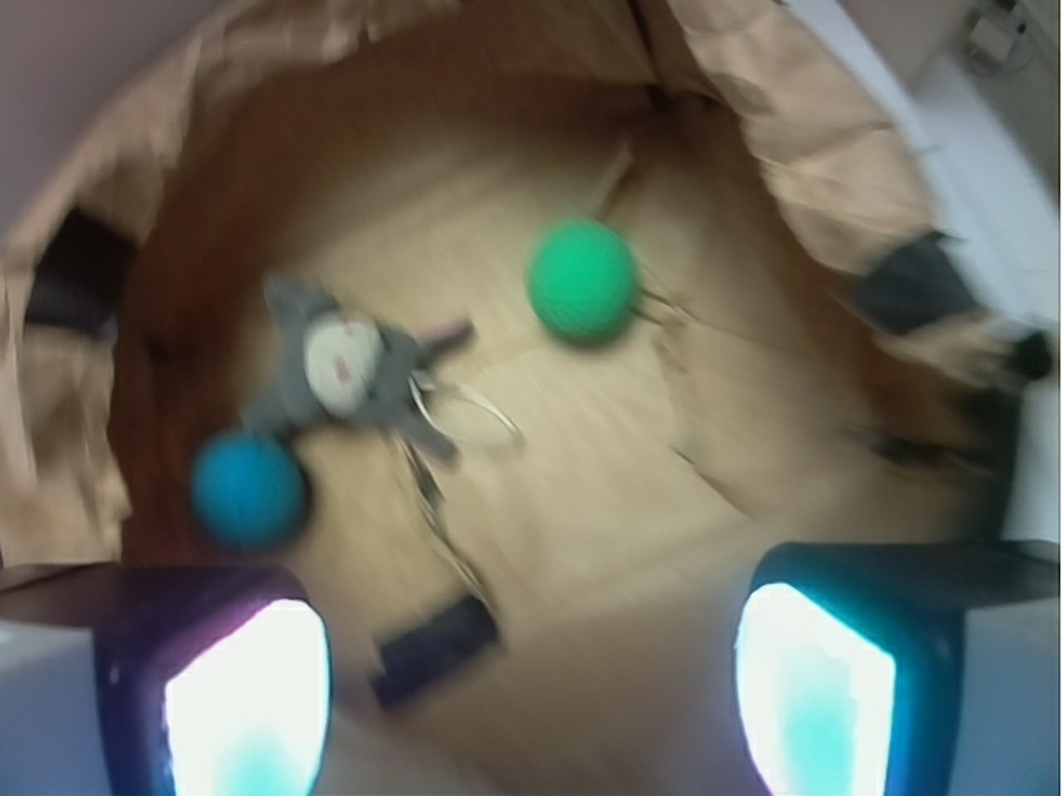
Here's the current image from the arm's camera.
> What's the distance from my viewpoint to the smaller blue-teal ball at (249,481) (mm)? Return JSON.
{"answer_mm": 194}
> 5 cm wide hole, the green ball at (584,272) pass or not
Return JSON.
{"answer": true}
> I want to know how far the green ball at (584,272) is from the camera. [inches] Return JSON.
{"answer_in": 7.5}
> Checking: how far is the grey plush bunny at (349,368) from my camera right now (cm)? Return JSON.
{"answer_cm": 18.8}
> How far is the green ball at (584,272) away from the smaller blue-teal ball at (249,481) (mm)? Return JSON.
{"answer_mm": 140}
